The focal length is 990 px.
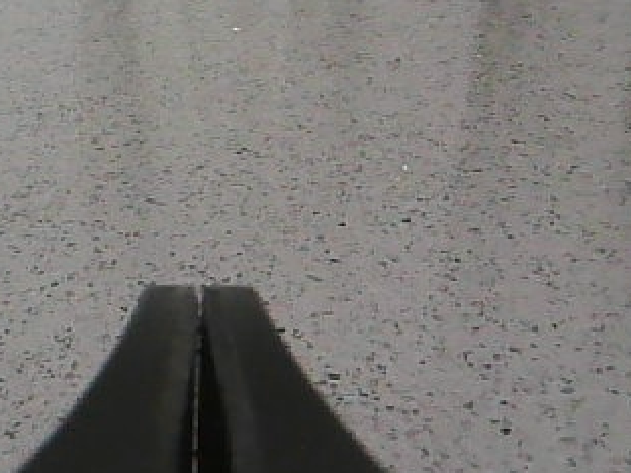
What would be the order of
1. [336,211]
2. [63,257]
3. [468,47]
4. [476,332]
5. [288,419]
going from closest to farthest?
1. [288,419]
2. [476,332]
3. [63,257]
4. [336,211]
5. [468,47]

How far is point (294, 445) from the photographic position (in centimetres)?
8.2

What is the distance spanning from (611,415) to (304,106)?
7.64 inches

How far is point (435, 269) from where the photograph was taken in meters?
0.316

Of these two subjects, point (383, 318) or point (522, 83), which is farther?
point (522, 83)

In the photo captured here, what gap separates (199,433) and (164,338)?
10 millimetres

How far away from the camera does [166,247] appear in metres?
0.323

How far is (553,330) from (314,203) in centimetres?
9.4

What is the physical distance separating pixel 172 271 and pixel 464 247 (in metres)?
0.092

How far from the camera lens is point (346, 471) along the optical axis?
79 mm

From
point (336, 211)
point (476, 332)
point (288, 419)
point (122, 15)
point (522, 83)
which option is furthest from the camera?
point (122, 15)

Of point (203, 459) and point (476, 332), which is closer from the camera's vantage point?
point (203, 459)

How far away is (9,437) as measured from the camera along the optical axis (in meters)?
0.252

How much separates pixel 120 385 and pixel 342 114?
326 millimetres

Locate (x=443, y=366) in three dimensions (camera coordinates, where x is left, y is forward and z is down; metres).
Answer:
(-0.033, 0.278, 0.034)

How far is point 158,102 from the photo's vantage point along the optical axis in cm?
41.6

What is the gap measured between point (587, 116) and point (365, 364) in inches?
7.16

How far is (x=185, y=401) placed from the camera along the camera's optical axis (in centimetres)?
8.9

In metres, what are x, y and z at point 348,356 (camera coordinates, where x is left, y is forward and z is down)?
(-0.009, 0.279, 0.032)

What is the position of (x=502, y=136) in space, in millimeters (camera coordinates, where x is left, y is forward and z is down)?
(-72, 394, -39)

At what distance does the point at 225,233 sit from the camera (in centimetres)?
33.0

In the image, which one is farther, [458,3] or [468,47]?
[458,3]

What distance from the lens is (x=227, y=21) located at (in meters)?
0.496
